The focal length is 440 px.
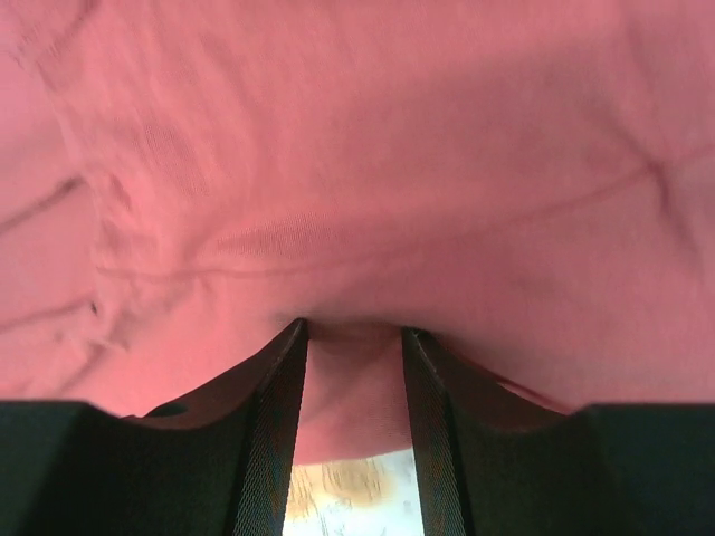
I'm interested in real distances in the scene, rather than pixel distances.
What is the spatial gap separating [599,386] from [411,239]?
71 mm

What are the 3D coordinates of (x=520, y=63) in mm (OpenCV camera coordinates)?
(42, -55, 113)

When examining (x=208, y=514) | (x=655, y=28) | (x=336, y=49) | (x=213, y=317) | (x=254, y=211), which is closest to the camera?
(x=208, y=514)

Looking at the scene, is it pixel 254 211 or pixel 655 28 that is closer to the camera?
pixel 655 28

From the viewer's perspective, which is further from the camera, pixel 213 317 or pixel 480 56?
pixel 213 317

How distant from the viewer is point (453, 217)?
0.426ft

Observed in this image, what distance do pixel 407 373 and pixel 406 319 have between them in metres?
0.02

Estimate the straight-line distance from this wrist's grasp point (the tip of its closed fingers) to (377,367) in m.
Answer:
0.02

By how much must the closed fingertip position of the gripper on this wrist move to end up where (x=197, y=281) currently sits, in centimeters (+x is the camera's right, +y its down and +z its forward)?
(-6.1, -1.6, 2.1)

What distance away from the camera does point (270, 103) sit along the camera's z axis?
0.453 feet

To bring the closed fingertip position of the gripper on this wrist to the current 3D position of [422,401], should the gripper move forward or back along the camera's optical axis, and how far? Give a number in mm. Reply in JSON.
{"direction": "back", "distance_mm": 47}

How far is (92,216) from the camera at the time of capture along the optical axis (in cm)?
18.3

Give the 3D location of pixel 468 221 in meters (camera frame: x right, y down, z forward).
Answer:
(0.033, -0.015, 0.129)

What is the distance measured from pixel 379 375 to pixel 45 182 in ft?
0.54

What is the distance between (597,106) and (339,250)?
0.08 m

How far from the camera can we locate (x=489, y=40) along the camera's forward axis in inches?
4.48

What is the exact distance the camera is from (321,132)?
135mm

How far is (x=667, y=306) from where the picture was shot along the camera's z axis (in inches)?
4.65

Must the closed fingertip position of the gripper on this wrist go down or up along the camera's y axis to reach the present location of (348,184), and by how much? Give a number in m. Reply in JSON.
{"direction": "up", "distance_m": 0.047}

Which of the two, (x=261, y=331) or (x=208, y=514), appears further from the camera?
(x=261, y=331)

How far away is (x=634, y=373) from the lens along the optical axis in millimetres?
125

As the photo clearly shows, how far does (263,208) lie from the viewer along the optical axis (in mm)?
148

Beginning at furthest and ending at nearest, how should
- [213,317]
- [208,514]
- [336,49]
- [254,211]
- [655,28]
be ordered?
[213,317]
[254,211]
[336,49]
[655,28]
[208,514]

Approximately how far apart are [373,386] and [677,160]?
0.376 feet

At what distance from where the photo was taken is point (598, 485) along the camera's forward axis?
3.4 centimetres

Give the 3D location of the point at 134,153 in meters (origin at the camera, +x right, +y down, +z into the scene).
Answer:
(-0.082, -0.044, 0.159)

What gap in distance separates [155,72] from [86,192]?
2.54 inches
